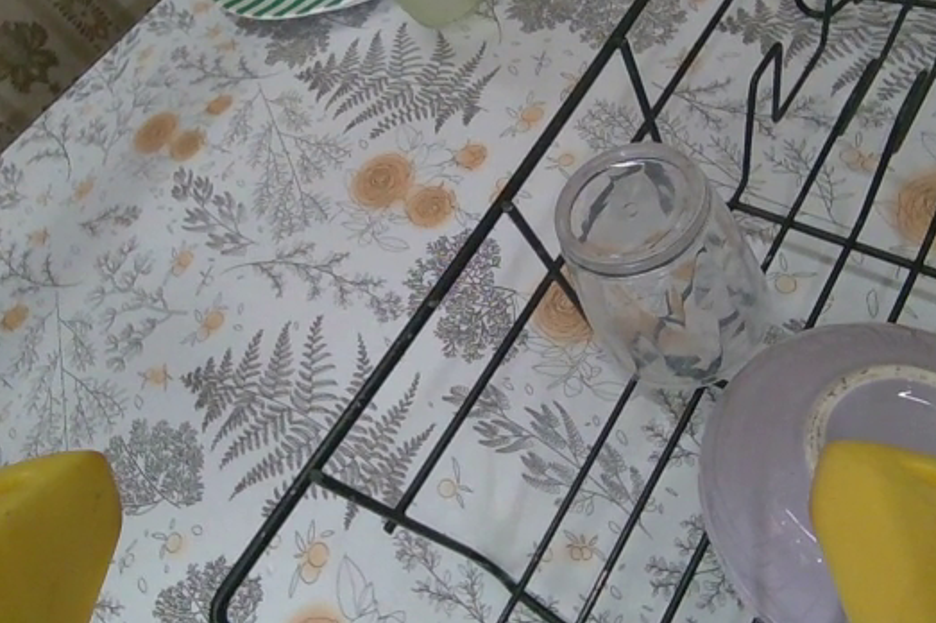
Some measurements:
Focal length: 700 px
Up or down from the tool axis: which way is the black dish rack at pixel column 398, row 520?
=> It's down.
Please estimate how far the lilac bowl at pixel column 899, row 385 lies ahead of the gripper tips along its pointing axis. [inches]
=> Approximately 3.4 inches.
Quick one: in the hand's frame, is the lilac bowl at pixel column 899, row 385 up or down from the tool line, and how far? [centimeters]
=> You'd move 5.5 centimeters down.
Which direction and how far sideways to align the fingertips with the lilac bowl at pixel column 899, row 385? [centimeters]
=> It comes to 12.4 centimeters to the right.
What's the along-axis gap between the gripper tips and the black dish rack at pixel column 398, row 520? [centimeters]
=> That'd be 11.3 centimeters.
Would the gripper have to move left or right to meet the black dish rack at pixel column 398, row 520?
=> That's left.
